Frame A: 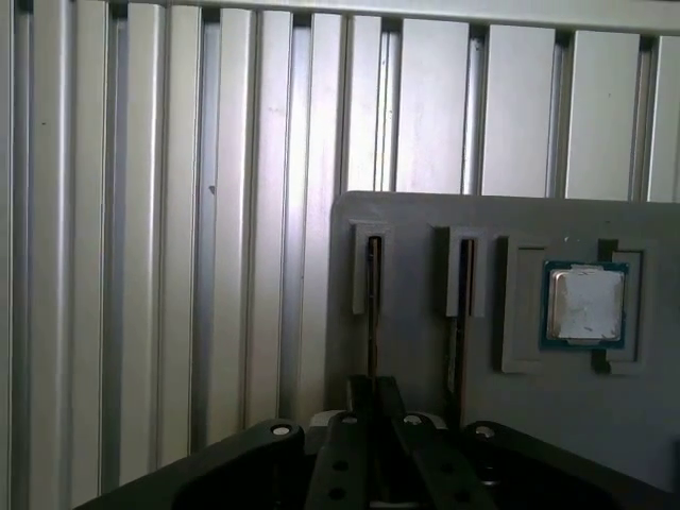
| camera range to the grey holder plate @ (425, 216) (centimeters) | 18 |
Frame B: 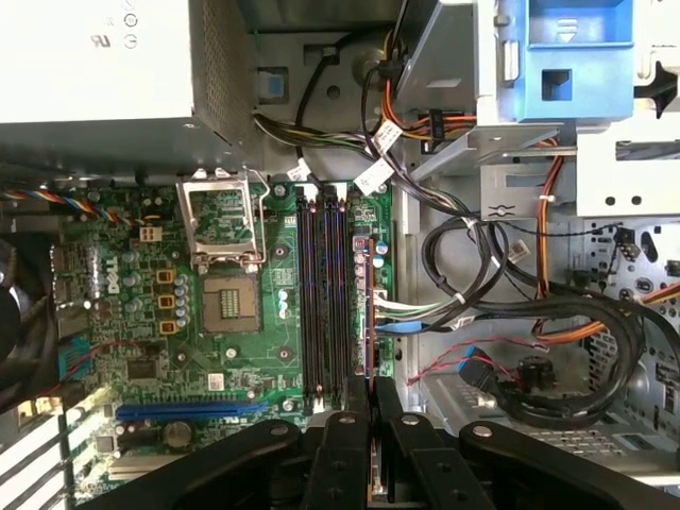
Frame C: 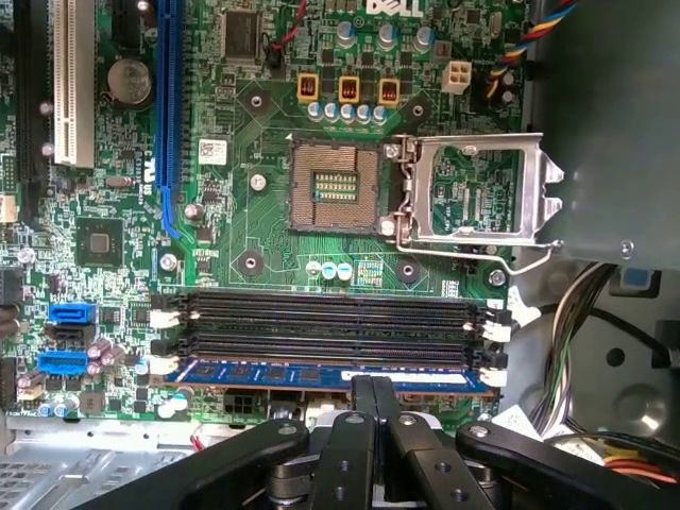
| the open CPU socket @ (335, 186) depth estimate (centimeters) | 20 |
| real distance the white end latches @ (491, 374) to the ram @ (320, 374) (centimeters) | 8 |
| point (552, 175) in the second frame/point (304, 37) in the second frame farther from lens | point (304, 37) in the second frame |
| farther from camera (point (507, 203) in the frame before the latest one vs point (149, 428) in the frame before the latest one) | point (149, 428) in the frame before the latest one |
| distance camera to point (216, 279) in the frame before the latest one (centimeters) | 30 |
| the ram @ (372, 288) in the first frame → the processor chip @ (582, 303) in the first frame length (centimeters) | 9 |
